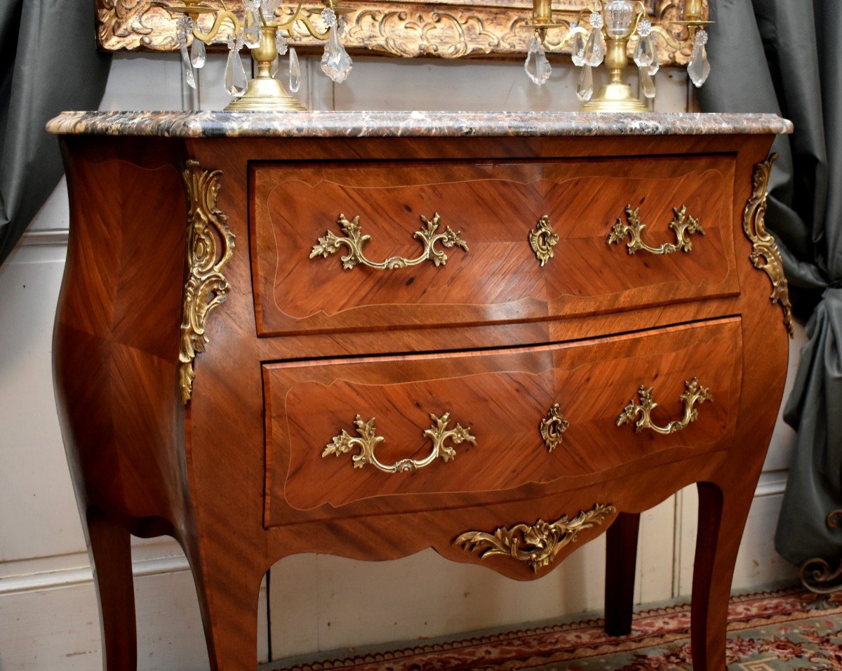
is the drawer pull seen at column 394, row 261 closer than 3.5m to the camera
=> yes
Tell me how far it is between the curved side panel seen at column 123, row 330 and the drawer pull seen at column 394, row 261.
=> 0.34m
Determine whether the curved side panel seen at column 123, row 330 is positioned at a distance of less than 2.9m from the camera.
=> yes
Compute the depth of the lower drawer seen at column 496, row 415 in camera coordinates.
=> 1.58m
Next, the distance between the lower drawer seen at column 496, row 415 and the upper drawer seen at column 483, row 239.
=> 0.20m
